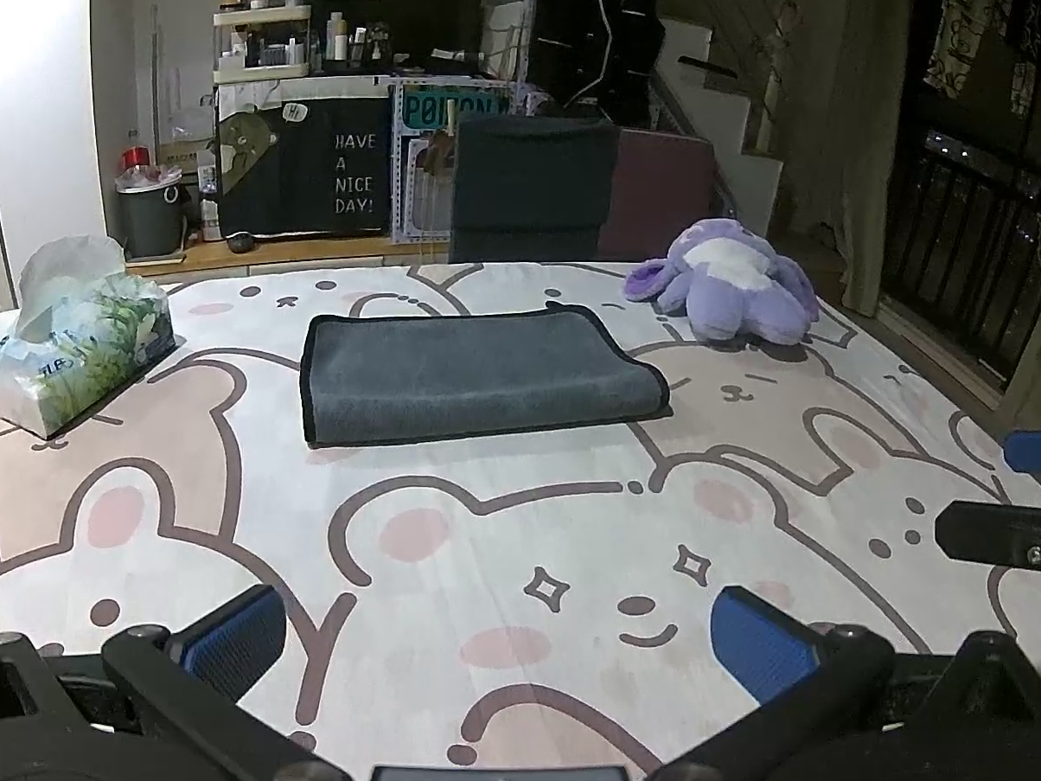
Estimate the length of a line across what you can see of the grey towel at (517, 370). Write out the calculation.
Actual span ≈ 30.1 cm
Opposite edges: (300, 383), (643, 363)
Apparent span = √((643 - 300)² + (383 - 363)²) = 344 px
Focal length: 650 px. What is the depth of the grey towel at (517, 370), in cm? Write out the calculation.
Distance = focal length · actual span / apparent span = 650 · 30.1 / 344 = 56.9 cm
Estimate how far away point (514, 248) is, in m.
1.430
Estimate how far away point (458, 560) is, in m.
0.399
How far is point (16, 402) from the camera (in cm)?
43.3
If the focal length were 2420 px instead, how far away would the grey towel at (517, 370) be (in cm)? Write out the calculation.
Distance = focal length · actual span / apparent span = 2420 · 30.1 / 344 = 211.8 cm
